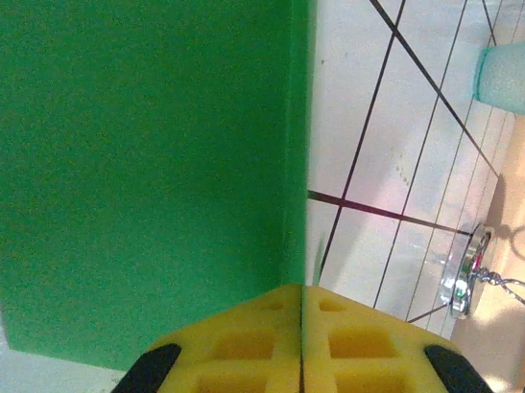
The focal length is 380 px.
the green paper at x=149, y=55 distance along gripper axis: 1.4 inches
the green paper at x=149, y=55 lateral offset from jaws: left: 1.6 inches
EE vertical move in image to aim at the green paper at x=149, y=55: up
